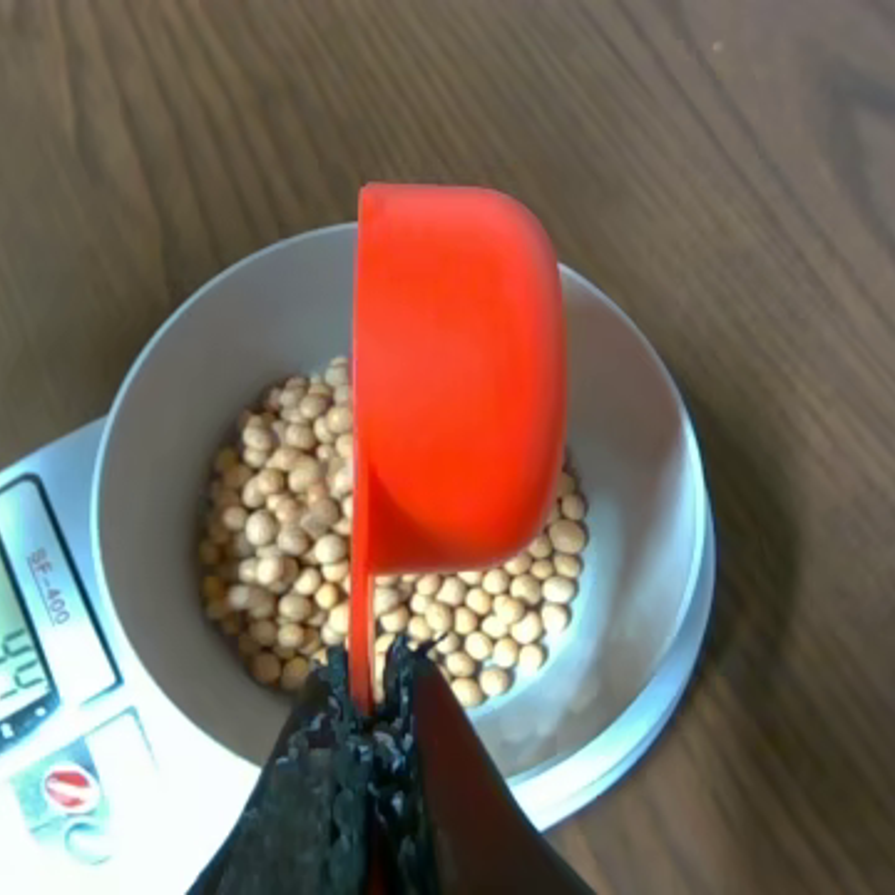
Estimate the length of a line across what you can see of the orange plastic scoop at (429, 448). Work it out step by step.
Real span ≈ 2.6 cm
Edge pixels: (354, 447), (560, 450)
Apparent span = √((560 - 354)² + (450 - 447)²) = 206 px
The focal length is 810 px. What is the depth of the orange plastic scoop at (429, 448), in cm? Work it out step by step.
Depth = focal length · real span / apparent span = 810 · 2.6 / 206 = 10.2 cm
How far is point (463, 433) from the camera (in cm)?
9.8
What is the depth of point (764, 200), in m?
0.271
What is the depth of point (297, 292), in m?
0.188
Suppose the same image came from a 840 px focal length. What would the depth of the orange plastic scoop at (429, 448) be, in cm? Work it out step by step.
Depth = focal length · real span / apparent span = 840 · 2.6 / 206 = 10.6 cm
